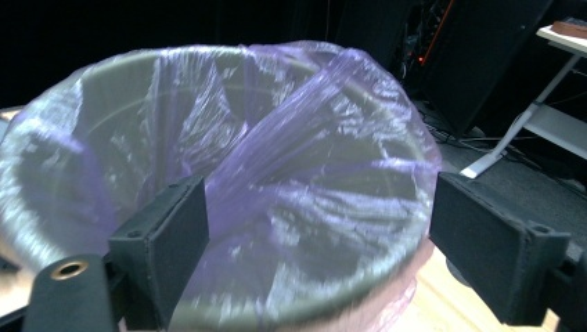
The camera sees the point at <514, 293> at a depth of 0.06 metres.
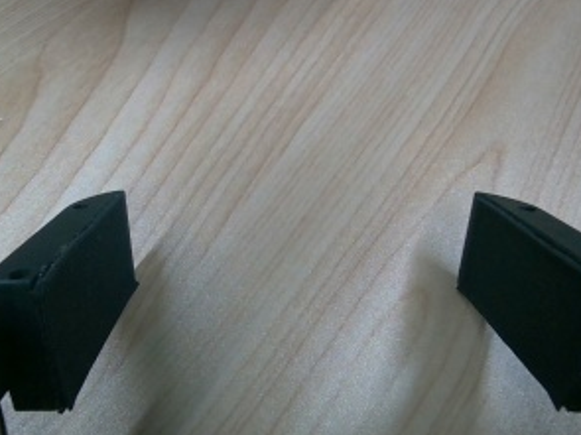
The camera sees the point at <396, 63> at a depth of 0.13 metres.
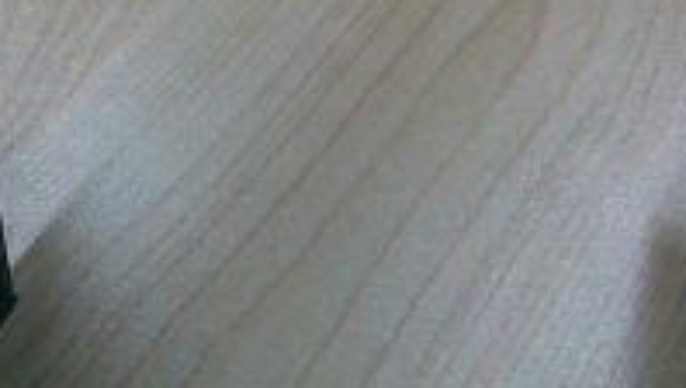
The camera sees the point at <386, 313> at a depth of 0.10 metres.
